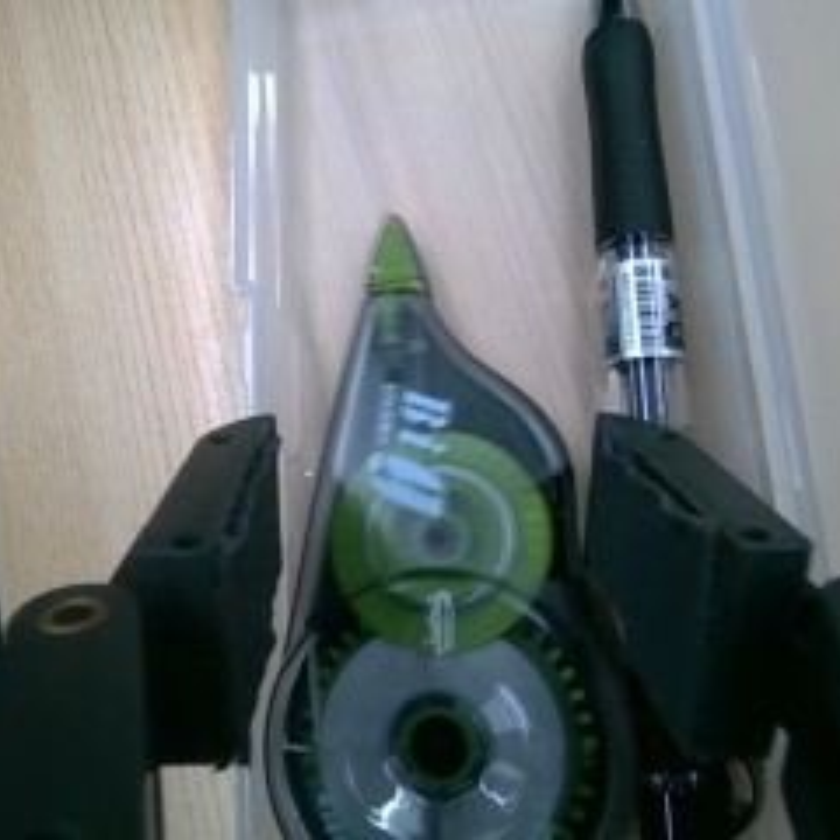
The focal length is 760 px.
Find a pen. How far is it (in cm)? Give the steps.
Pixel: (628, 180)
Edges: (597, 217), (670, 210)
Size in pixels = sqrt((670 - 597)^2 + (217 - 210)^2) = 73 px
True size ≈ 1.1 cm
Distance from the camera = focal length * true size / size in pixels = 760 * 1.1 / 73 = 11.5 cm
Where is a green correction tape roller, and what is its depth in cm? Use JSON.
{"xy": [449, 729], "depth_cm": 8.6}
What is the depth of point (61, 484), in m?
0.134
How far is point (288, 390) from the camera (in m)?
0.131
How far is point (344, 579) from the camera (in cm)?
9.0
